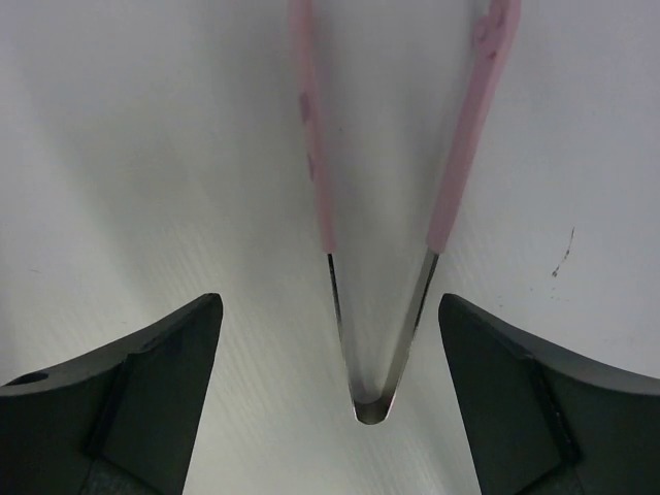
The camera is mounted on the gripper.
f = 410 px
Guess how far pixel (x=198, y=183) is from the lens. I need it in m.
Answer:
~0.164 m
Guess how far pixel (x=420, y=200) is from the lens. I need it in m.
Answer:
~0.170 m
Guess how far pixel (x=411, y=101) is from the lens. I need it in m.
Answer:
~0.161 m
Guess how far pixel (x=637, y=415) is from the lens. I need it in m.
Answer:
~0.054 m
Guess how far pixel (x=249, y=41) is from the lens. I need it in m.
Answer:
~0.152 m
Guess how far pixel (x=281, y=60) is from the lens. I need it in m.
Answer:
~0.155 m
